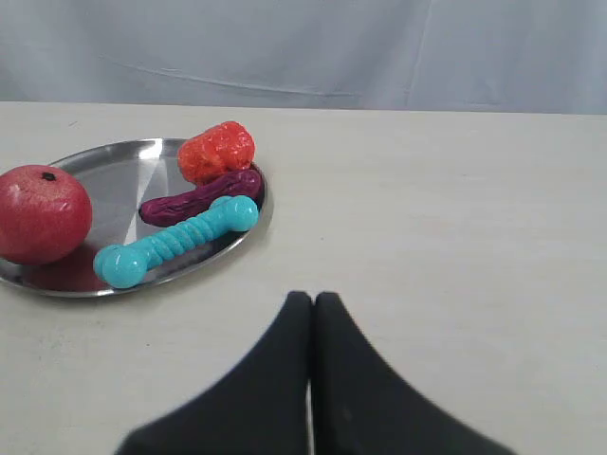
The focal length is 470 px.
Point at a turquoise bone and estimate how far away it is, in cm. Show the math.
Pixel: (175, 242)
Edges: (98, 276), (257, 207)
Size in the image = √((257 − 98)² + (276 − 207)²) = 173 px
Actual size ≈ 13.8 cm
Distance from the camera = focal length × actual size / size in the image = 470 × 13.8 / 173 = 37.5 cm
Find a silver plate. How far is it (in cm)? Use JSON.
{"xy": [124, 156], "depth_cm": 54.9}
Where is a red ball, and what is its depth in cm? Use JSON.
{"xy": [43, 212], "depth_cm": 36.5}
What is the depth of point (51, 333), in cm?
34.4
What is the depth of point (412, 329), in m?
0.343
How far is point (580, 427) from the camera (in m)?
0.280
